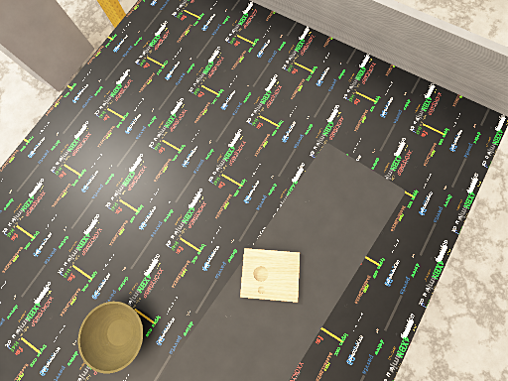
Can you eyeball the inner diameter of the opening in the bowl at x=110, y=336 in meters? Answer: 0.119 m
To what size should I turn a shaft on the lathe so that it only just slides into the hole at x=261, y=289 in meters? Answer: 0.014 m
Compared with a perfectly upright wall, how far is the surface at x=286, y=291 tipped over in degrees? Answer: 90 degrees
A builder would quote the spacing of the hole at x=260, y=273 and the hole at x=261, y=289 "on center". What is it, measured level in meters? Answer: 0.031 m
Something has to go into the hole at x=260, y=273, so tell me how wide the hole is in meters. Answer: 0.030 m
